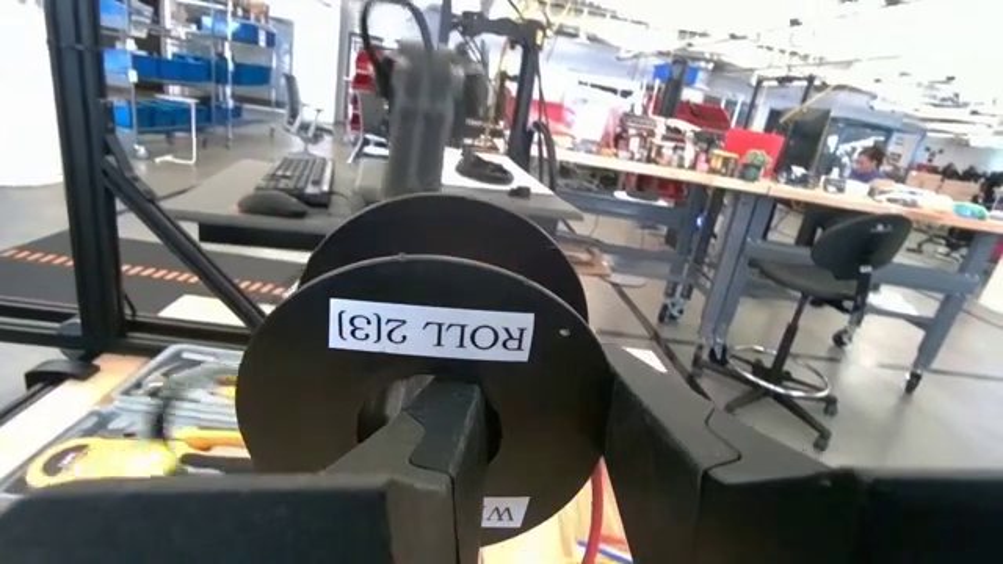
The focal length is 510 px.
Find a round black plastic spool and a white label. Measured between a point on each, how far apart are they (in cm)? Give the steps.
Round black plastic spool: at (307, 383), depth ~ 9.3 cm
White label: at (405, 329), depth ~ 8.9 cm
Offset across the image ~ 2.1 cm
Depth offset = 9.3 - 8.9 = 0.4 cm
Straight-line distance = sqrt(offset across the image**2 + depth offset**2) = sqrt(2.1**2 + 0.4**2) = 2.1 cm
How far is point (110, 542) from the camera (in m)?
0.036
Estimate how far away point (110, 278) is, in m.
0.587
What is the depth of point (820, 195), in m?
2.448
